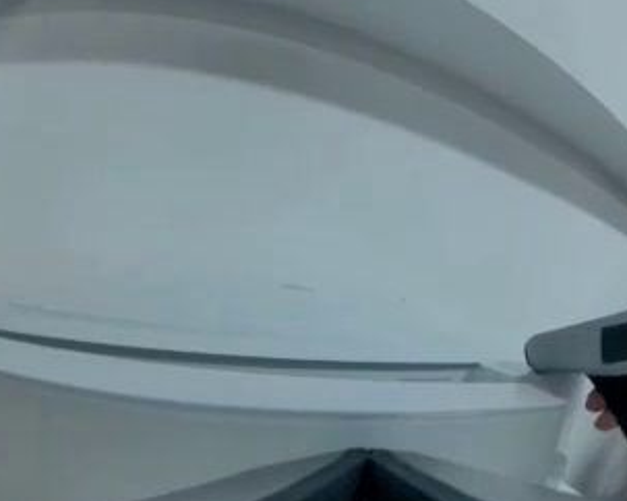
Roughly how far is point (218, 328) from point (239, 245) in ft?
0.382

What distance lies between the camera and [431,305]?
50.4 cm

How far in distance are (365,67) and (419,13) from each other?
0.123m

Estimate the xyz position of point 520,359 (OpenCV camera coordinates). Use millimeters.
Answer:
(446, 230, 553)

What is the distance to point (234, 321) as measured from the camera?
424 mm

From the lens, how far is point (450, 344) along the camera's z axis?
0.507 meters

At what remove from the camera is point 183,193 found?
42.2 centimetres

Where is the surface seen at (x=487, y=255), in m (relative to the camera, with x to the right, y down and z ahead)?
(0.332, 0.003, 0.542)

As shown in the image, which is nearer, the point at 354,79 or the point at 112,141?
the point at 112,141

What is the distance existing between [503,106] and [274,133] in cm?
49.1

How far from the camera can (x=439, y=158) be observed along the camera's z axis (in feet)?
1.728

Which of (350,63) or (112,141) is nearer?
(112,141)

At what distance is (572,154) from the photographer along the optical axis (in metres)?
0.630

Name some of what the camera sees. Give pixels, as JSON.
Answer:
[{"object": "door", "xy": [189, 388]}]

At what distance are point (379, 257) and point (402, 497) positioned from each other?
42.7cm

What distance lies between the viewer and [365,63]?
500 millimetres

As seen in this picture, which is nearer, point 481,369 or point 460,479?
point 460,479

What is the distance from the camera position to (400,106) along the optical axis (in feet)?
1.684
